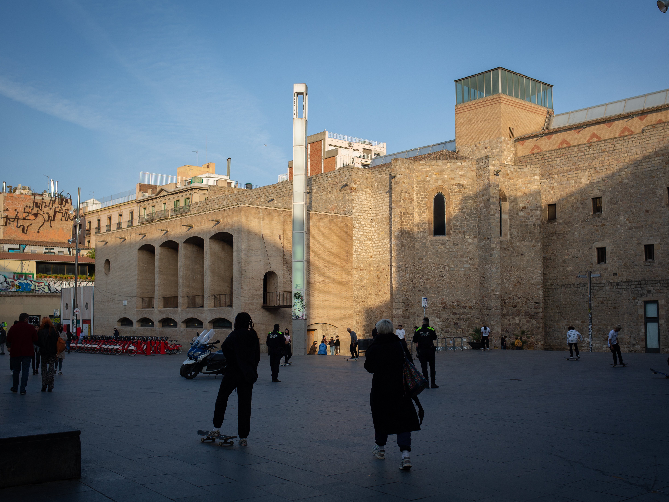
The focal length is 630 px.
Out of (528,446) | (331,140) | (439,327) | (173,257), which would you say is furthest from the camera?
(331,140)

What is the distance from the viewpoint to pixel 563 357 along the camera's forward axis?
26817mm

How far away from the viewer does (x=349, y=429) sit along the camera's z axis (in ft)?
29.5

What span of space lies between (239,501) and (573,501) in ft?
9.27

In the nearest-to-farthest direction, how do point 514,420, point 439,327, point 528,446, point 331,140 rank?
point 528,446
point 514,420
point 439,327
point 331,140

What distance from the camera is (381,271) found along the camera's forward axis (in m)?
38.7

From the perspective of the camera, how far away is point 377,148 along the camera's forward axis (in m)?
75.0

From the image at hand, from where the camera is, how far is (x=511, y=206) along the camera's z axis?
37.3 m

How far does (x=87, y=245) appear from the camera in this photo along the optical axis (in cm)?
7696

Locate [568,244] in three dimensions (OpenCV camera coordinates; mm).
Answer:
(13556, -387, 36309)

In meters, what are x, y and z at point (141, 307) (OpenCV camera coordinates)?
(-13.77, 4.06, 45.24)

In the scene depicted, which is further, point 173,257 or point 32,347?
point 173,257

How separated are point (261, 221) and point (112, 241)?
57.6 ft

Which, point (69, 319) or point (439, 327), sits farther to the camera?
point (69, 319)

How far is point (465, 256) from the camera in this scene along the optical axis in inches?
1452

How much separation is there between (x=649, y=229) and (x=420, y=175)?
42.1 feet

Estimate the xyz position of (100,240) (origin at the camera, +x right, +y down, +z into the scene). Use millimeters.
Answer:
(-18431, -814, 49925)

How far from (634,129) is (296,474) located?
36186 mm

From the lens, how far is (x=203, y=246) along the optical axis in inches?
1626

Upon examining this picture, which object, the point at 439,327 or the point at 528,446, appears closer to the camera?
the point at 528,446

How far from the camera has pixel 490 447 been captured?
7.58m

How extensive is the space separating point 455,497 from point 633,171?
32264mm

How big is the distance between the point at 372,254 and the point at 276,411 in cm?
2861
